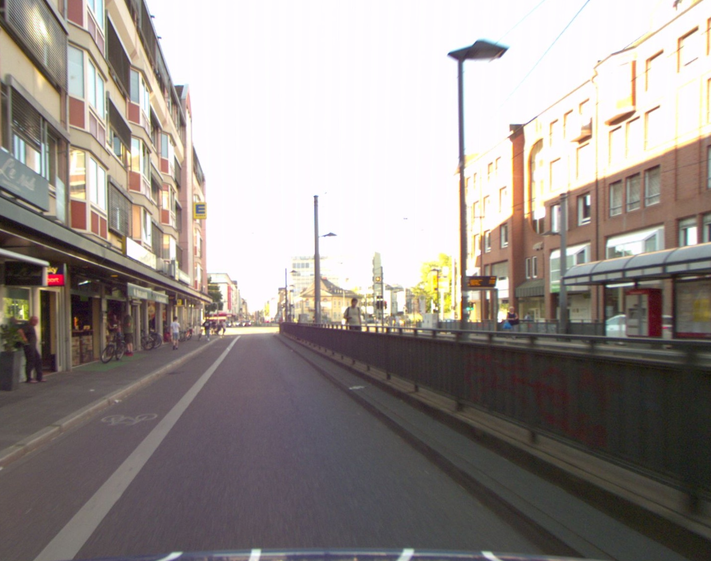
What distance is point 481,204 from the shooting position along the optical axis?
48.3m

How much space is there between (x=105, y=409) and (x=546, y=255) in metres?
36.3

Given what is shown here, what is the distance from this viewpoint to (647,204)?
30352mm

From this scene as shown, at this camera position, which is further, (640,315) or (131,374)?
(640,315)

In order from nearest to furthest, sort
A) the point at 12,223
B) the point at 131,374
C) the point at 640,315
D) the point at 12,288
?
the point at 12,223
the point at 12,288
the point at 131,374
the point at 640,315

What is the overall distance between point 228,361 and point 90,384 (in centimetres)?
734

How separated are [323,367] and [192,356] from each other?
29.1ft

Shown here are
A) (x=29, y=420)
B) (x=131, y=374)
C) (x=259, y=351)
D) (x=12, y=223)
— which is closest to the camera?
(x=29, y=420)

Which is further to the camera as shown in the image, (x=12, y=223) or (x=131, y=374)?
(x=131, y=374)

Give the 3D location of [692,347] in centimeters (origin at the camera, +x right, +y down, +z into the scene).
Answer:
(970, 215, 1601)

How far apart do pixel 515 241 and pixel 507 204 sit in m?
4.15

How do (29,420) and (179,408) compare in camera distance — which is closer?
(29,420)

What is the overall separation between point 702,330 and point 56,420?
1745 centimetres

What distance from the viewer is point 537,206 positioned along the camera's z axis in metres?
43.7

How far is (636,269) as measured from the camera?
16010 millimetres

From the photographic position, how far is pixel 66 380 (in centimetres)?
1014

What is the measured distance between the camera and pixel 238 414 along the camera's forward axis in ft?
24.2

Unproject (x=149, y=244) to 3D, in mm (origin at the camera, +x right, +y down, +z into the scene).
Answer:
(-9814, -1740, 19843)

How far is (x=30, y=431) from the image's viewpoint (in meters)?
5.62

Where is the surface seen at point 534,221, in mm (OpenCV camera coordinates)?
(14228, -4682, 43240)

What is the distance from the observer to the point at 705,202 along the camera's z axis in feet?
88.4

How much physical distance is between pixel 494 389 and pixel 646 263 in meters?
13.1

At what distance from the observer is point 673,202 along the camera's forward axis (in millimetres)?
28649
